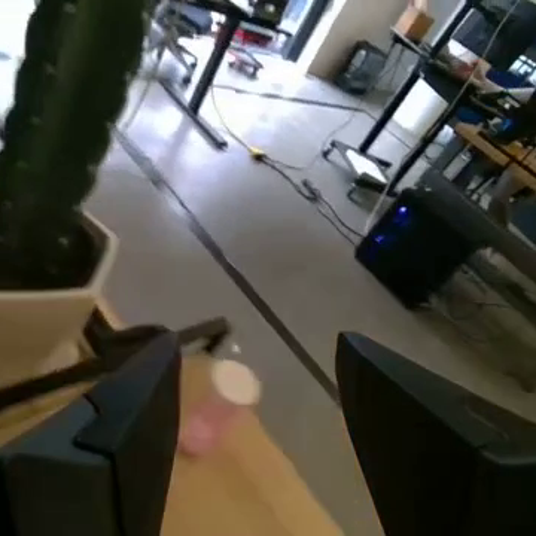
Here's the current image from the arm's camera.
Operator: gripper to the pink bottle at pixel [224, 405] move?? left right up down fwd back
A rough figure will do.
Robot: Reaching the pink bottle at pixel [224, 405] means the fingers travel 1 cm to the left, 9 cm down and 11 cm forward.
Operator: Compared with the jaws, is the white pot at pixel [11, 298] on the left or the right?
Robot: The white pot at pixel [11, 298] is positioned to the gripper's left.
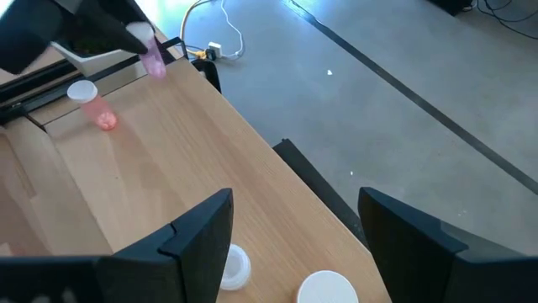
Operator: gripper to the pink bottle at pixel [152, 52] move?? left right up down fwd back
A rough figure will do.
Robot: Reaching the pink bottle at pixel [152, 52] means the fingers travel 16 cm to the left, 5 cm up and 25 cm forward.
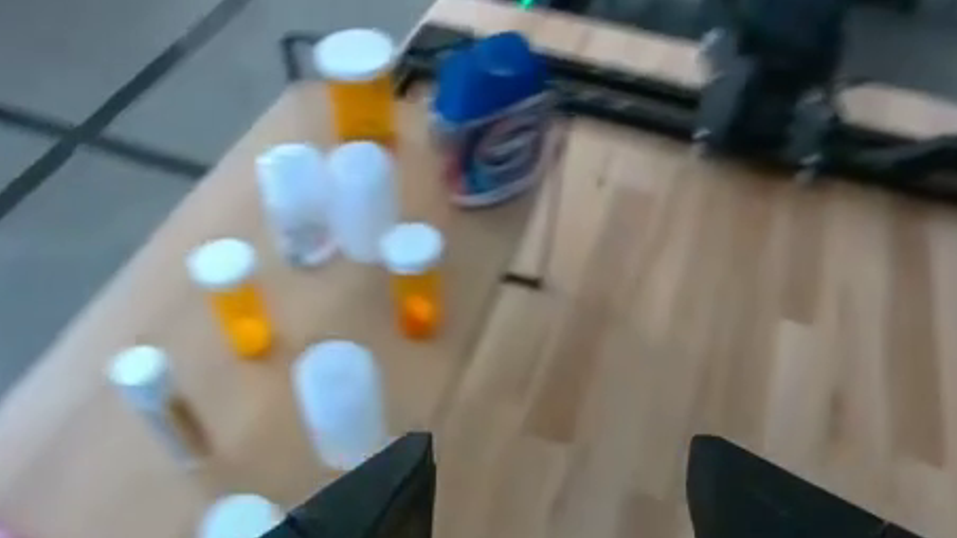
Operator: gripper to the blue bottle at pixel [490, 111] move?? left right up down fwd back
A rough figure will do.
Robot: Reaching the blue bottle at pixel [490, 111] means the fingers travel 2 cm to the left, 5 cm up and 29 cm forward.
